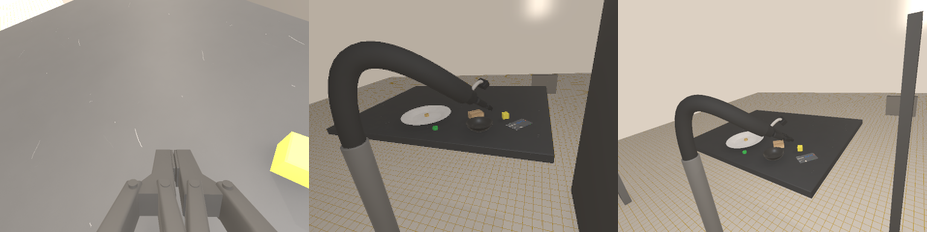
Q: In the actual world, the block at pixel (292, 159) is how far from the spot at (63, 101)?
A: Approximately 217 mm
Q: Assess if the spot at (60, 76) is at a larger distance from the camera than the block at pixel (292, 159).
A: Yes
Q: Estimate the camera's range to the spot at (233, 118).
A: Approximately 144 mm
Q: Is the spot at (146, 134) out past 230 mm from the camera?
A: No
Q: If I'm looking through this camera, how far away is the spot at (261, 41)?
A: Approximately 194 mm
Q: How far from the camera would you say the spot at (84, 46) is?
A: Approximately 255 mm
